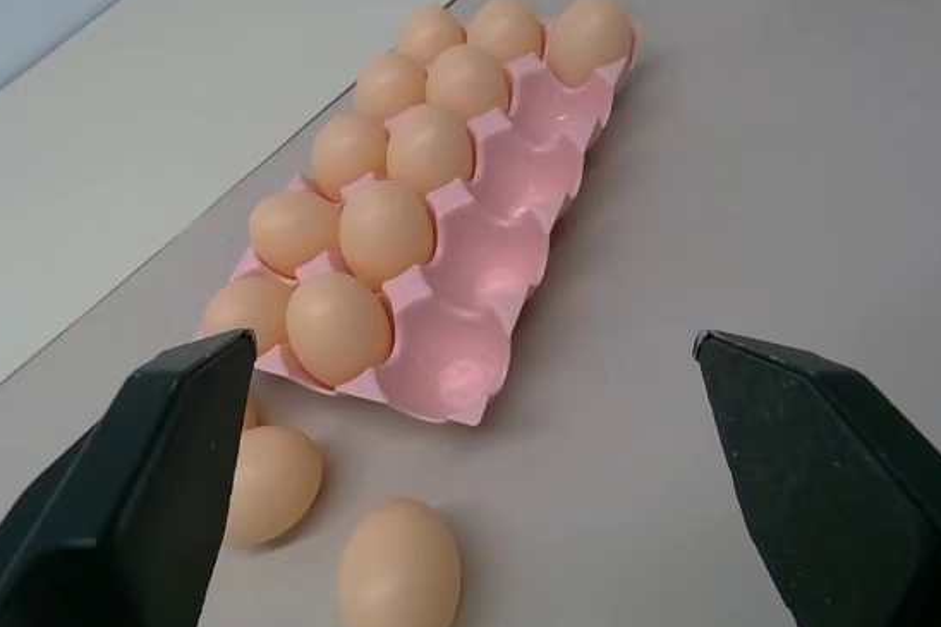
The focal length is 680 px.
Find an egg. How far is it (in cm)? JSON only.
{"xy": [399, 586], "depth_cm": 18.9}
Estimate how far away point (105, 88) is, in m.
0.519
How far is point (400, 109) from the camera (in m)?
0.313
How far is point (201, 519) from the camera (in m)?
0.077
